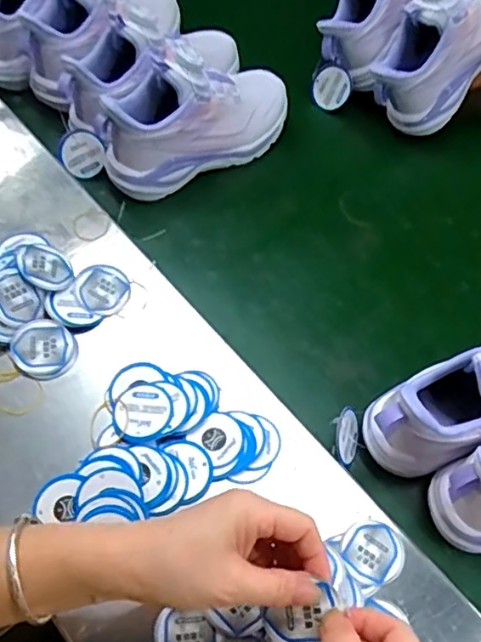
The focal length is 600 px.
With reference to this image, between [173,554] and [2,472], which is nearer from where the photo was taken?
[173,554]

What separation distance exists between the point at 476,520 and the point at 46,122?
23.76 inches

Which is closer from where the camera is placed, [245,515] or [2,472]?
[245,515]

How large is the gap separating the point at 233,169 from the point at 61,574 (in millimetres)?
470

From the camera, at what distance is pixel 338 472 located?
18.58 inches

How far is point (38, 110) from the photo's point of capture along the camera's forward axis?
2.292 ft

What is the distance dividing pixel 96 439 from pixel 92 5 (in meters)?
0.433

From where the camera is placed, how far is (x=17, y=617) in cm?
32.7

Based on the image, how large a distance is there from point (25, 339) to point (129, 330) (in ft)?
0.278

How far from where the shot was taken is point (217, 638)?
15.28 inches

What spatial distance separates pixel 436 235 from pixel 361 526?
0.339 meters

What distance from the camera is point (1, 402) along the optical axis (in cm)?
48.0

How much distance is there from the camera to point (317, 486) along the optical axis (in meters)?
0.462

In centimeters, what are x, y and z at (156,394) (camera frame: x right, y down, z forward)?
(-6.8, 6.1, 48.8)

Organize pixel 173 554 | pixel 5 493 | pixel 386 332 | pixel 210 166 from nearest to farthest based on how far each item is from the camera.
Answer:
pixel 173 554
pixel 5 493
pixel 386 332
pixel 210 166

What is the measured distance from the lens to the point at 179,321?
541 mm

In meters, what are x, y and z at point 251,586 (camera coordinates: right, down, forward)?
(0.006, 0.142, 0.309)

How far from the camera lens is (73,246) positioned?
0.579 metres

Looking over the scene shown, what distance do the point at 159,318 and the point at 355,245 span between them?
228 mm

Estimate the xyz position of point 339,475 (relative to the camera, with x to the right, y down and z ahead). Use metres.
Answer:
(0.079, 0.124, 0.471)

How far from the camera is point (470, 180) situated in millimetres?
685

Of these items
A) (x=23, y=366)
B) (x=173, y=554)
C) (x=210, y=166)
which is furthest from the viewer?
(x=210, y=166)

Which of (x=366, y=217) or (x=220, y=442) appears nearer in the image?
(x=220, y=442)
